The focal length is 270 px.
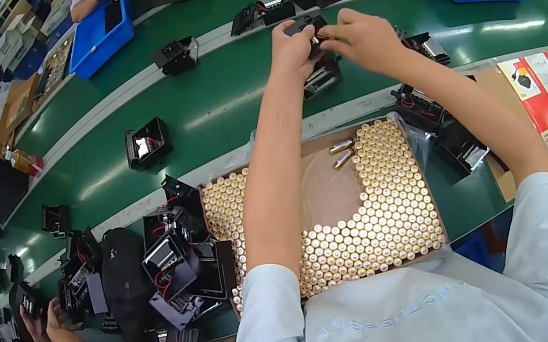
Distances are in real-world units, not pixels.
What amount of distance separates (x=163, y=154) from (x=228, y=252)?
0.287m

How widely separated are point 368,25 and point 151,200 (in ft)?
1.812

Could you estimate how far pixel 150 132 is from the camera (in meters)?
0.607

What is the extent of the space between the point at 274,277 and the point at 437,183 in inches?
14.23

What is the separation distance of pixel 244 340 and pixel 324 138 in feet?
1.217

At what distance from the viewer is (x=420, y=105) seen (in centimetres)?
43.5

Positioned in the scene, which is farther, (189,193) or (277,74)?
(189,193)

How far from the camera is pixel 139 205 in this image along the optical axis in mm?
577

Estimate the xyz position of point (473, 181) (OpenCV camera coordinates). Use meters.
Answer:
(0.386, 0.015, 0.422)

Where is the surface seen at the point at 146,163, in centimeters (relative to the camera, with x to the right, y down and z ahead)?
(-30.4, -2.1, 58.6)

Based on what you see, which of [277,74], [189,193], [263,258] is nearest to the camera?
[263,258]

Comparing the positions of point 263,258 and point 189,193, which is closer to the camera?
point 263,258

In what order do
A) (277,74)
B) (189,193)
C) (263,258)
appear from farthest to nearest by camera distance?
1. (189,193)
2. (277,74)
3. (263,258)

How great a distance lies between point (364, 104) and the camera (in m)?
0.514

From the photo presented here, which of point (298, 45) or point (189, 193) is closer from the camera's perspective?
point (298, 45)

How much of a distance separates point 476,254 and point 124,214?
1222 mm

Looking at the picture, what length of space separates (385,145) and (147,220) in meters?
0.461

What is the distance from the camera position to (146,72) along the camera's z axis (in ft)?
2.141

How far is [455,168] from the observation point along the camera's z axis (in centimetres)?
43.4

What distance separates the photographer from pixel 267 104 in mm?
389

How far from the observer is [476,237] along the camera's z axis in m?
0.810

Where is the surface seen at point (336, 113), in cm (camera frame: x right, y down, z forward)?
(12.1, -11.6, 51.9)

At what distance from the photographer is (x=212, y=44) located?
26.42 inches
